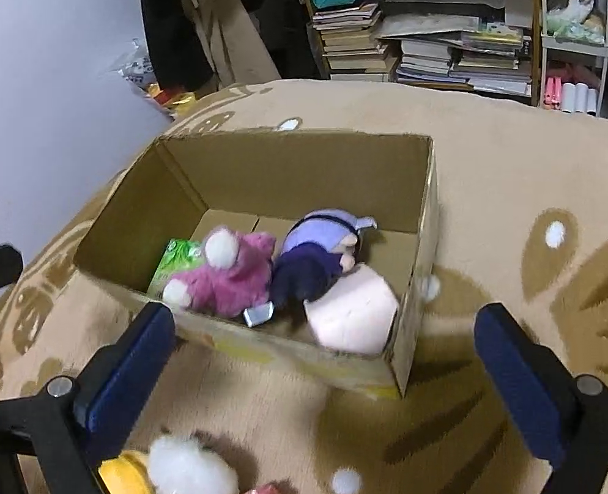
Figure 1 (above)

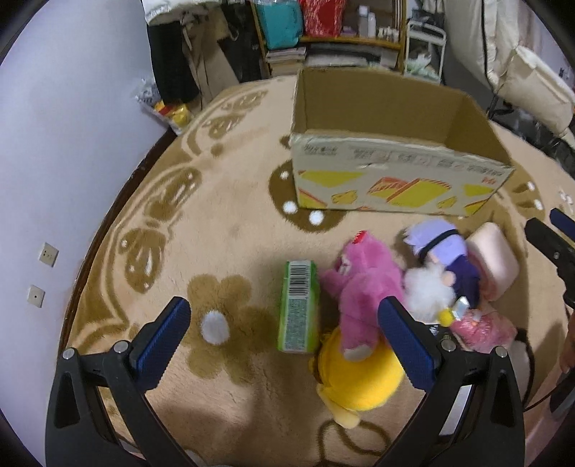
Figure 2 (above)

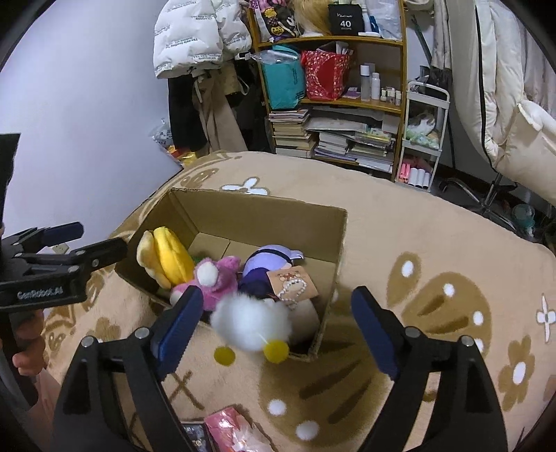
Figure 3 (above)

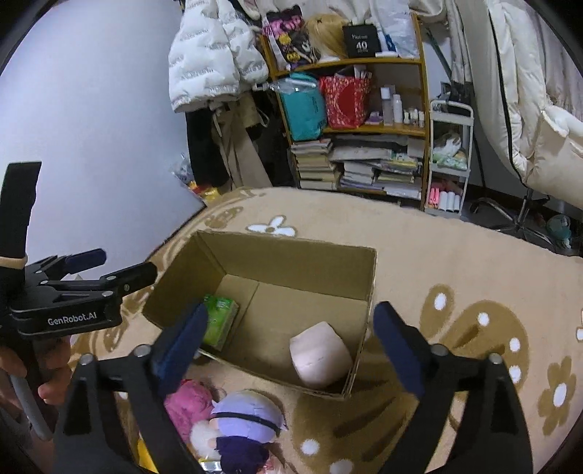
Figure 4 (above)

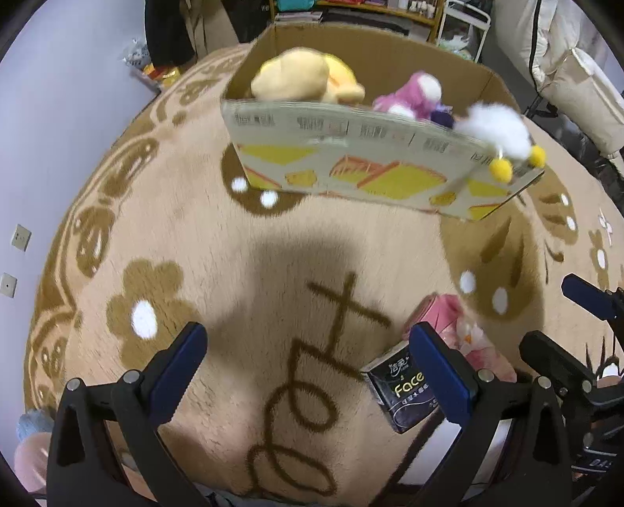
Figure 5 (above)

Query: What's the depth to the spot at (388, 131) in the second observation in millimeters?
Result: 279 mm
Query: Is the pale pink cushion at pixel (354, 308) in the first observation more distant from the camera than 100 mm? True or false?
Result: true
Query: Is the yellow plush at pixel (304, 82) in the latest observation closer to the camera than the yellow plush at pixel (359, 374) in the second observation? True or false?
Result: true
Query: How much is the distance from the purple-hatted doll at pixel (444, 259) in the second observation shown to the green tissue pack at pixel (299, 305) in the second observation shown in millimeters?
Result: 133 mm
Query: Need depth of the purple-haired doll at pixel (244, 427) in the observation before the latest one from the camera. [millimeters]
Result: 159 mm
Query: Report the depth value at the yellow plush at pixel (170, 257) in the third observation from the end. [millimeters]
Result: 203 mm
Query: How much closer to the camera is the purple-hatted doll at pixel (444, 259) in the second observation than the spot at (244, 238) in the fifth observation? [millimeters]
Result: 51 mm
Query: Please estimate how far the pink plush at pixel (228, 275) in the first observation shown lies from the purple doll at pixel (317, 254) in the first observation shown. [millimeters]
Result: 58 mm
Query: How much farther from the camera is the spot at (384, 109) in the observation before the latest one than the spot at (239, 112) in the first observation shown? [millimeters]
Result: 263 mm
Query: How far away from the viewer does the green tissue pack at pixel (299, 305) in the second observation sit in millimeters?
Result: 162 mm
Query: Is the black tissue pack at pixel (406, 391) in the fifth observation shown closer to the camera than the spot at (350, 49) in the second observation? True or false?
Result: true
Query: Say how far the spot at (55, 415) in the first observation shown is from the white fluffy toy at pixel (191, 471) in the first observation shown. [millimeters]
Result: 167 mm
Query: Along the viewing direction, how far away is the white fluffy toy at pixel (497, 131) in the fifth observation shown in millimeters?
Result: 106 mm
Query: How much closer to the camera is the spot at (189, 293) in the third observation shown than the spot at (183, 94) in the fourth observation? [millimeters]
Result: 551 mm
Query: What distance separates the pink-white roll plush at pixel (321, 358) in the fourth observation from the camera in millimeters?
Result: 182 mm
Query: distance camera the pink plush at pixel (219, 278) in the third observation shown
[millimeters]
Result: 178 mm
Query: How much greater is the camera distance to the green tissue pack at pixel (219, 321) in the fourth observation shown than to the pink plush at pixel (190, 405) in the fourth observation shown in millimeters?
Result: 85 mm
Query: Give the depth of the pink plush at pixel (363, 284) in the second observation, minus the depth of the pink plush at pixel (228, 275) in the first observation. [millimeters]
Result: -63 mm
